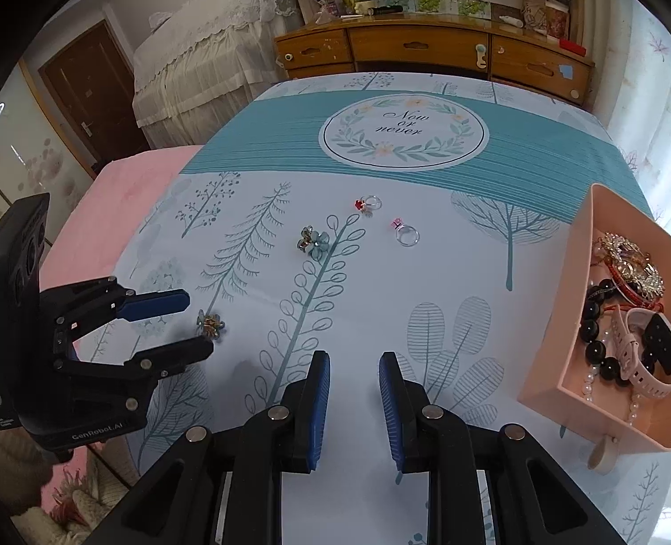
Estimate the true distance between the cloth at pixel <430, 273> and the point at <339, 279>. A rough figure will do. Use a full sentence. Answer: The 3D distance between the cloth at pixel <430, 273> and the point at <339, 279> comes to 6 centimetres.
I'm trying to figure out if the cloth at pixel <430, 273> or the point at <160, 339> is closer to the camera. Which? Use a full sentence. Answer: Checking the cloth at pixel <430, 273> against the point at <160, 339>, the one with less depth is the cloth at pixel <430, 273>.
Please report the distance between the lens and the point at <385, 65>. A rough figure will do. Use a full sentence. Answer: Seen from the camera, the point at <385, 65> lies at a depth of 78 centimetres.
